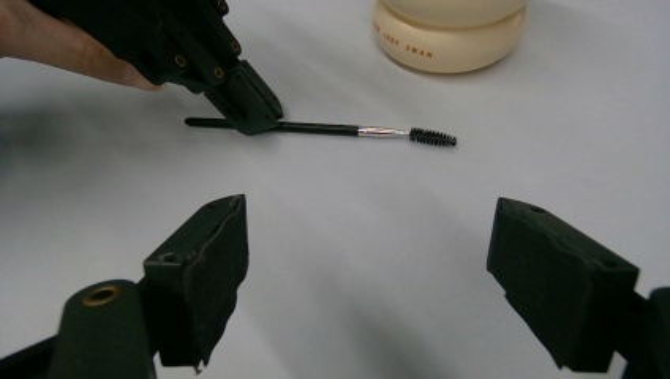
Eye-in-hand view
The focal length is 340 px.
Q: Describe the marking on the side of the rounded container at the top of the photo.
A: Small orange-brown lettering
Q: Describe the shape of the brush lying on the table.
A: It is long, thin and straight, with a narrow bristly cylinder at one end.
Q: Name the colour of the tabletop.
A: Pale grey-white
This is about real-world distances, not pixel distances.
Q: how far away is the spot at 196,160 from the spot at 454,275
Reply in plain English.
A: Looks like 0.159 m.
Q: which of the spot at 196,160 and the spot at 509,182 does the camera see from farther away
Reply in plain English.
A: The farther one is the spot at 196,160.
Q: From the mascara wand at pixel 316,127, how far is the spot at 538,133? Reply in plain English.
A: Around 0.127 m.
